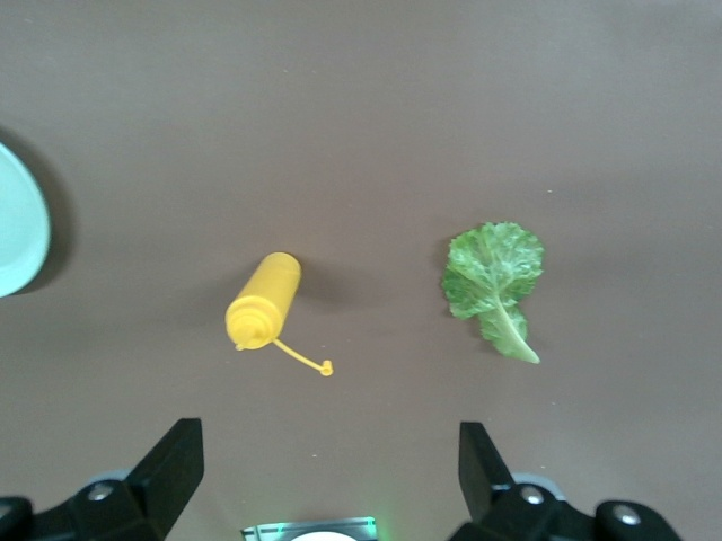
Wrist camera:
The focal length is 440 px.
how far ahead along the gripper direction is the yellow squeeze bottle
(Unit: cm) Tell me briefly.
Answer: The yellow squeeze bottle: 19.9 cm.
Tell me whether the yellow squeeze bottle is left or right of the end effector. Tell me briefly.
Answer: Left, no doubt.
So is the lettuce leaf left of the fingers, or right of them? Tell me briefly.
Answer: right
how far do the fingers have to go forward to get to the lettuce leaf
(Unit: cm) Tell me briefly.
Answer: Around 32.6 cm to go.
In the gripper frame, where vertically is the lettuce leaf compared with the gripper's line of pointing, in cm? Tell me briefly.
Answer: Offset is 2.3 cm up.
